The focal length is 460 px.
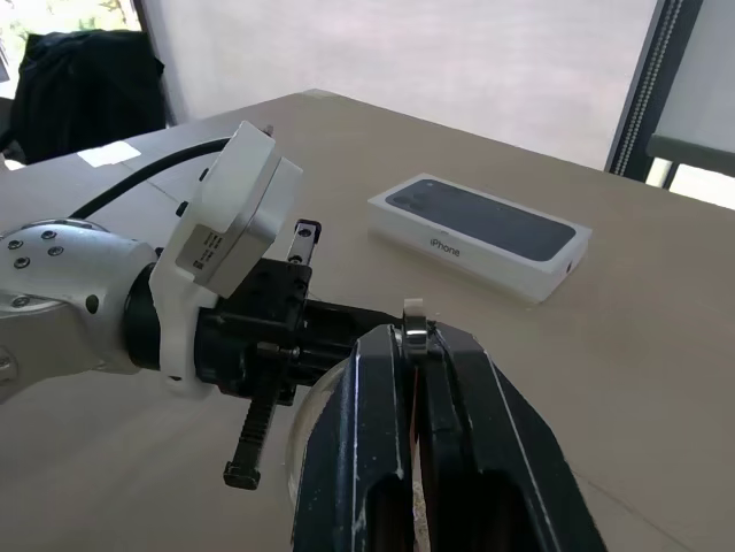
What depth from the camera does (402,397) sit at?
0.070 meters

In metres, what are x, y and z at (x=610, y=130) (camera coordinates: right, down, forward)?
(0.394, -0.231, 0.706)

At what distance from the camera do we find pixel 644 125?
0.657 metres

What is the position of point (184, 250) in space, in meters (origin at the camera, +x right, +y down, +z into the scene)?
(-0.062, -0.010, 0.160)

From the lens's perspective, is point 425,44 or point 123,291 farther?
point 425,44

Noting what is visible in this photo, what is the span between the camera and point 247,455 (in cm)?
16.8

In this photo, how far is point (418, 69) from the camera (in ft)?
2.807

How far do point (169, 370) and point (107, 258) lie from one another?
0.053m

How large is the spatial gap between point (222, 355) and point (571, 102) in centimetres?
73.9

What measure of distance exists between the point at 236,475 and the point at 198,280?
0.073 meters

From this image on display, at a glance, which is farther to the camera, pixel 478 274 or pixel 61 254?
pixel 478 274

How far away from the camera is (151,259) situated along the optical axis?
196 mm

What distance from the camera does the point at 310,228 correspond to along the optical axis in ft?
0.829

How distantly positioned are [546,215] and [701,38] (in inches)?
16.57

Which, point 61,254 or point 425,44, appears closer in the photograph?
point 61,254

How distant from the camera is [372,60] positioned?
0.900m

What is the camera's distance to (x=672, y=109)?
62.7 centimetres

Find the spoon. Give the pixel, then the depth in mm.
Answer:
(412,312), 88 mm
